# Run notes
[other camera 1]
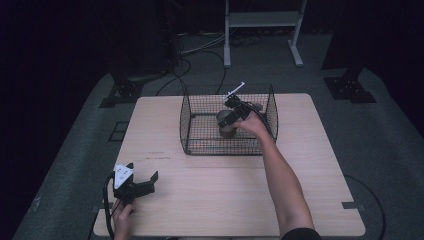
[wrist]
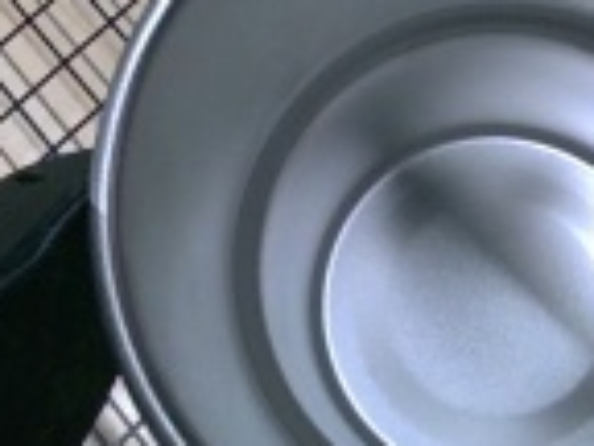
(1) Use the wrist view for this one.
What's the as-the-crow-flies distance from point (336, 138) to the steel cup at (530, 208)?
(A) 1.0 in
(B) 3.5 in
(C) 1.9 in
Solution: A
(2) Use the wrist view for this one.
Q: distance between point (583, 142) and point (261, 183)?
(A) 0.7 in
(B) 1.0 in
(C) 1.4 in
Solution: C
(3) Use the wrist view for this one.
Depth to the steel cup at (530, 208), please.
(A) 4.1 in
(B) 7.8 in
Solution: A
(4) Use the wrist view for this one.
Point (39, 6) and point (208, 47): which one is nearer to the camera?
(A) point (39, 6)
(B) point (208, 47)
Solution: B
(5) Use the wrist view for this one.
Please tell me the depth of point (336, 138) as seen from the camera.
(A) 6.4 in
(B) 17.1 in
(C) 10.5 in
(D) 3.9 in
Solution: D
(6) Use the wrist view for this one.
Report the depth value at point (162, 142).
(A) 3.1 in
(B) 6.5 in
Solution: A
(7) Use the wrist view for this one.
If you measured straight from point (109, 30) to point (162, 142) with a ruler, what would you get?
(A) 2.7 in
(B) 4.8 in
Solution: B
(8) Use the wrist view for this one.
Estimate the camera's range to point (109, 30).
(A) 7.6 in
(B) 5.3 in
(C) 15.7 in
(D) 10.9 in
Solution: A
